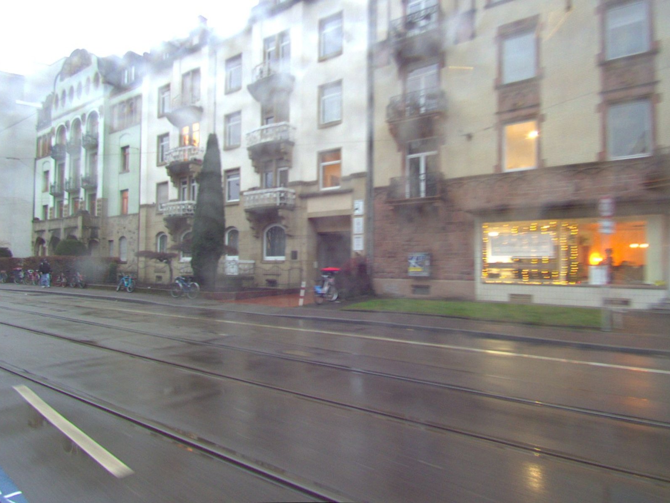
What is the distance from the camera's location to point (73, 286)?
2431cm

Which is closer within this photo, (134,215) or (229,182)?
(229,182)

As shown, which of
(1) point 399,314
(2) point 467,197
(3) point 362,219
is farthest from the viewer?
(3) point 362,219

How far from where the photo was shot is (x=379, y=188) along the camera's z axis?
790 inches

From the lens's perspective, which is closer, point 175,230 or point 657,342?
point 657,342

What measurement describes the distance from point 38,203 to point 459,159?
4288 cm

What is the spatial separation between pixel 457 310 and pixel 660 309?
21.6 feet

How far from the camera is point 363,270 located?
61.7 ft

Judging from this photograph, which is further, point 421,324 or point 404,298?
point 404,298

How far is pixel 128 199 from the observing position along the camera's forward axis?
32155mm

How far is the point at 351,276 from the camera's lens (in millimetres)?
18257

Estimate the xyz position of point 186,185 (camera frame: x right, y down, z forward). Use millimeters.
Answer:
(-10505, -4533, 28858)

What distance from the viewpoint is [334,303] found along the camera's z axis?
16.3 meters

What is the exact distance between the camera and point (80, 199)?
35.7m

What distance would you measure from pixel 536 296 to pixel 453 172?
5840mm

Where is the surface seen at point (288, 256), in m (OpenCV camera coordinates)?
(-2.53, 0.25, 22.60)

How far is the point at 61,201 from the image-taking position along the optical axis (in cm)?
3801

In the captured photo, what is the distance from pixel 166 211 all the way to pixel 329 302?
636 inches

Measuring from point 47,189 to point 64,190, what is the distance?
6.08m

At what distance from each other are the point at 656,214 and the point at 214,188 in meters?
16.9

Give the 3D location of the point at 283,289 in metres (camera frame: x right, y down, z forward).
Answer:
(-2.81, 2.01, 22.61)

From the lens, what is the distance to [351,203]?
20.6 meters

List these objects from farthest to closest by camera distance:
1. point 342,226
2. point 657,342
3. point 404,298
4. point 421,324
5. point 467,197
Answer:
point 342,226, point 467,197, point 404,298, point 421,324, point 657,342
